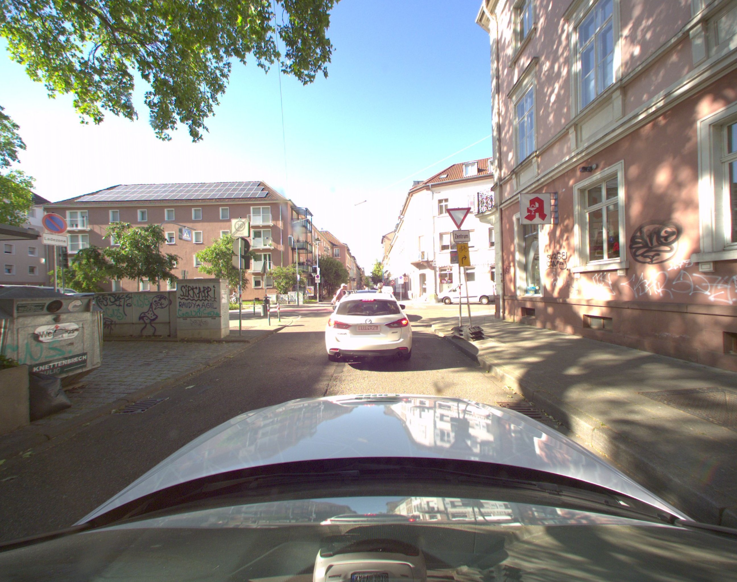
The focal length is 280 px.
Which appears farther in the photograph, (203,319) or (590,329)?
(203,319)

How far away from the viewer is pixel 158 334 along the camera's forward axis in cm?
881

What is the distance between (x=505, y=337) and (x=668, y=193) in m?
4.14

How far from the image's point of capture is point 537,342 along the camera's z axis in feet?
20.7

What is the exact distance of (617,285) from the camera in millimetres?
5596

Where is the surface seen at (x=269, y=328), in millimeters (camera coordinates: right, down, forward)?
(-3958, 1488, 10496)

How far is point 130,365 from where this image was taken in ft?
19.1

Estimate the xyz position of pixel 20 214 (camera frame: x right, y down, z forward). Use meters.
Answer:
(-20.91, -4.37, 16.31)

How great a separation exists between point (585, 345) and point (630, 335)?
0.75 meters

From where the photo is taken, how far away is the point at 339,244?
6920 centimetres

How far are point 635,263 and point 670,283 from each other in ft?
2.32

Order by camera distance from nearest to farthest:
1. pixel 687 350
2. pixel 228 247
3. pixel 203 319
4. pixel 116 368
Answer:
pixel 687 350, pixel 116 368, pixel 203 319, pixel 228 247

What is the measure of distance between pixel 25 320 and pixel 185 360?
2.84m

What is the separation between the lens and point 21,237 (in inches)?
398

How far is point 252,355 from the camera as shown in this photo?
6941 millimetres

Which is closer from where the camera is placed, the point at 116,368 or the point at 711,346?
the point at 711,346

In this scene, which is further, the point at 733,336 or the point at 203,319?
the point at 203,319

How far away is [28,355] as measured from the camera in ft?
12.3

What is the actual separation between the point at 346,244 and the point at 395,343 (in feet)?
232

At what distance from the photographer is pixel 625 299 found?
5443mm

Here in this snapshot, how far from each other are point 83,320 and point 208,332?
14.0 ft

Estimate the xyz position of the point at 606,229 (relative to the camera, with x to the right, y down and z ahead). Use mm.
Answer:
(5087, -1296, 6020)

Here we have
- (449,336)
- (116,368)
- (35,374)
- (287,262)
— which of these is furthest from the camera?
(287,262)
